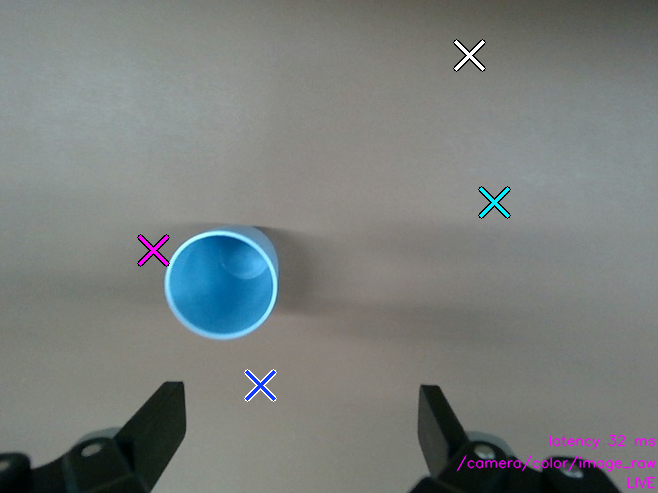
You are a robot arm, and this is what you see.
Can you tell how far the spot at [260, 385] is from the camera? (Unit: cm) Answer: 40.8
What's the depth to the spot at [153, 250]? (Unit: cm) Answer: 37.6
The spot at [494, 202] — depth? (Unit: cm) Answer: 38.0
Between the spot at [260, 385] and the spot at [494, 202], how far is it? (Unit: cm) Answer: 29.5
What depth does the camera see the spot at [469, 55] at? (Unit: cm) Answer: 35.2
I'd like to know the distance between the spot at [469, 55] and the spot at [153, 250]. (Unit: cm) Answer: 34.0
